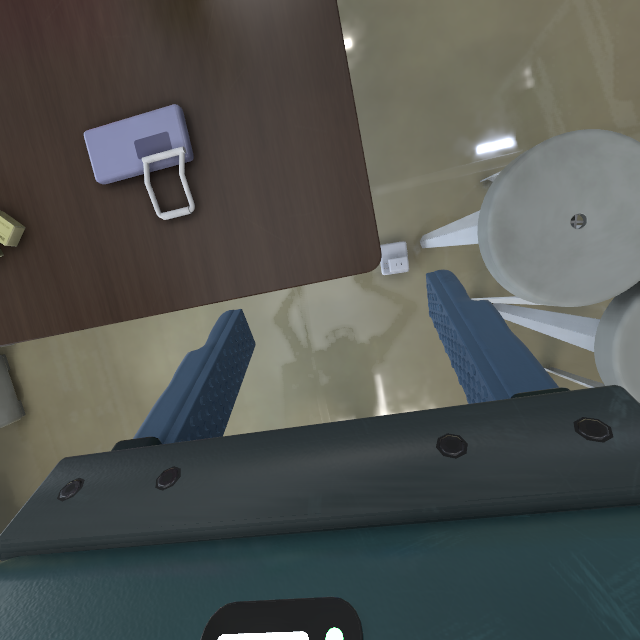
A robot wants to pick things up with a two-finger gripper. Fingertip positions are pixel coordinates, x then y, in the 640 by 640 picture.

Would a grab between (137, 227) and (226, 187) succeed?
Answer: No

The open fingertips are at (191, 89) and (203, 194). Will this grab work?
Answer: No

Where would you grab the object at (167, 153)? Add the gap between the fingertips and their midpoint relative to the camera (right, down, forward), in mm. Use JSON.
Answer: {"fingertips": [[119, 114], [141, 202]], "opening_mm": 72, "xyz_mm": [-159, -136, 293]}

